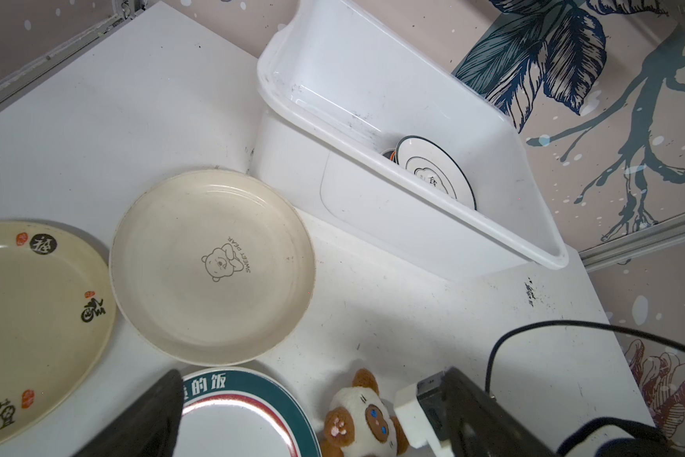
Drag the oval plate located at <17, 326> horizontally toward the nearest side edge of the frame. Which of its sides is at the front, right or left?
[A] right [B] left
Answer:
[B] left
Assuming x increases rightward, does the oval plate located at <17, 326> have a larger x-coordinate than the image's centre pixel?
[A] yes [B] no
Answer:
[B] no
